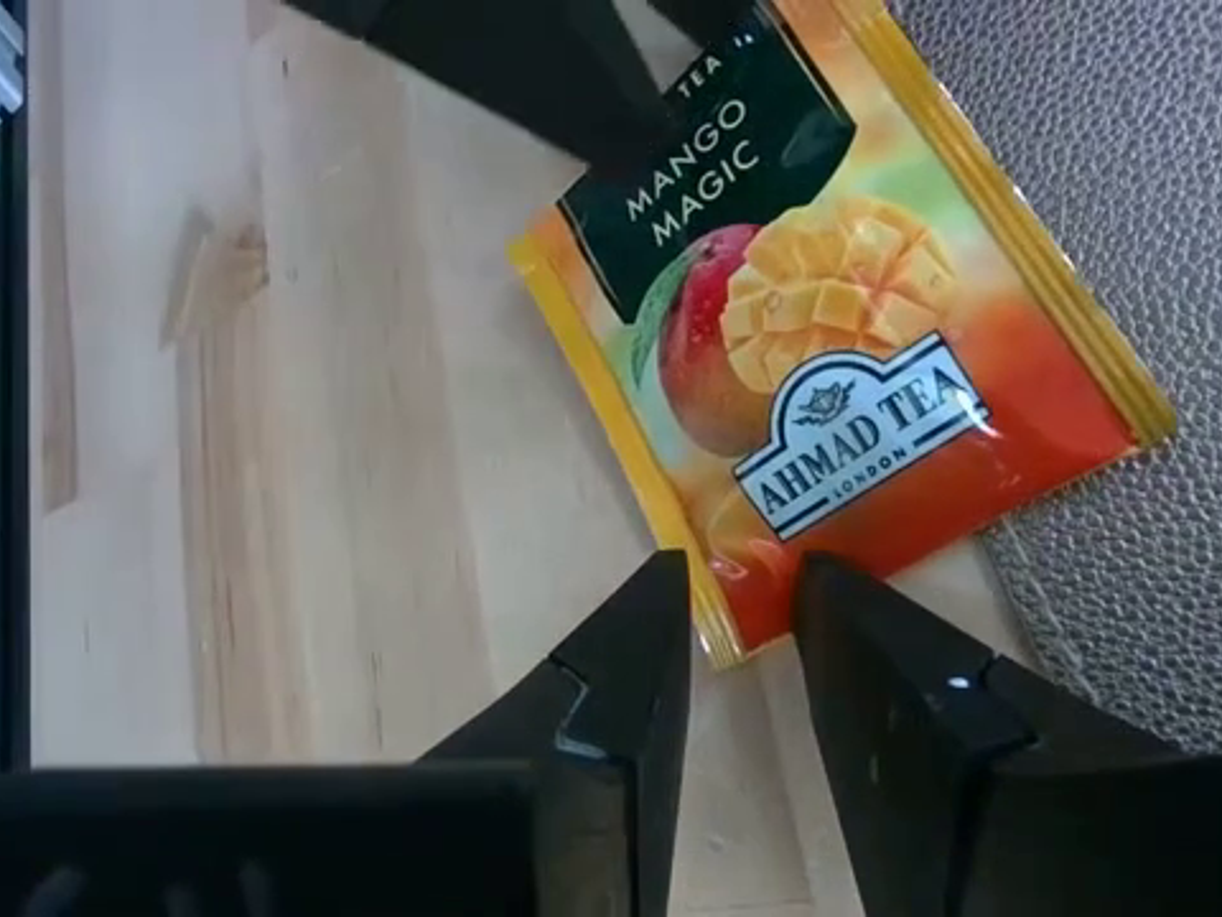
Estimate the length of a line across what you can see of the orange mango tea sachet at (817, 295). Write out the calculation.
Real span ≈ 6.8 cm
Endpoints: (696, 62), (946, 541)
Apparent span = √((946 − 696)² + (541 − 62)²) = 540 px
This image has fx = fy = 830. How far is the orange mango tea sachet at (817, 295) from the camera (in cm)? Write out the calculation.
Depth = focal length × real span ÷ apparent span = 830 × 6.8 ÷ 540 = 10.5 cm
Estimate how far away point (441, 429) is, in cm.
13.7
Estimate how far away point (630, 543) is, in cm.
11.8
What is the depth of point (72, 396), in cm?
19.5
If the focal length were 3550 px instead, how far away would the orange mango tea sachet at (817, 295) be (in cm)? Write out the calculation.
Depth = focal length × real span ÷ apparent span = 3550 × 6.8 ÷ 540 = 44.7 cm
